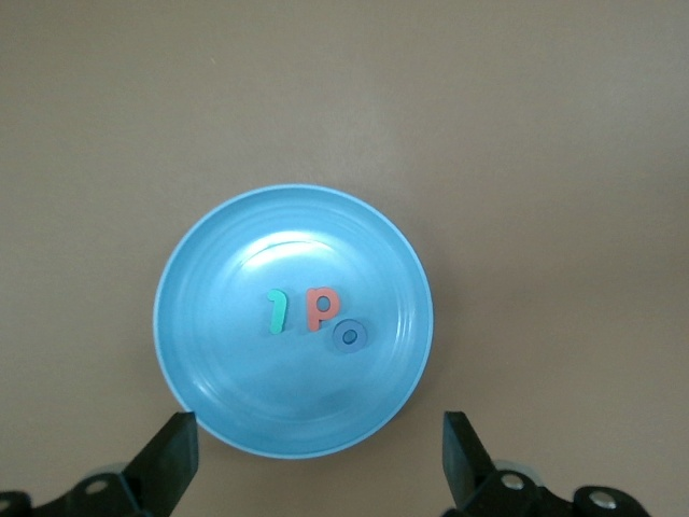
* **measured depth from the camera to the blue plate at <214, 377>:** 12 in.
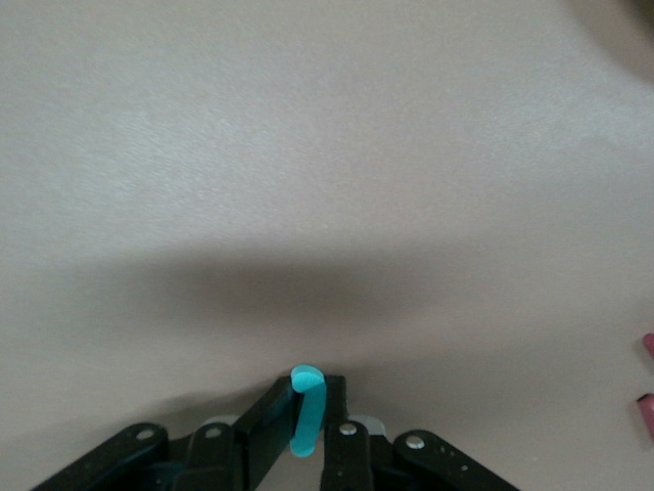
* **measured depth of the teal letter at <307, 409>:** 6 in.
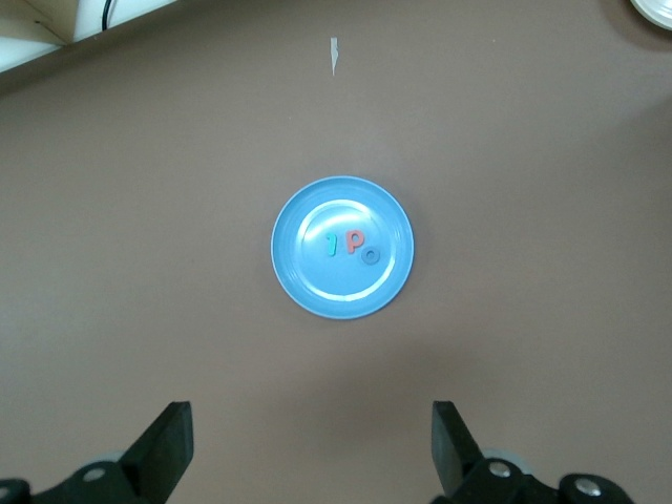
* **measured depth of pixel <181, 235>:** 23 in.
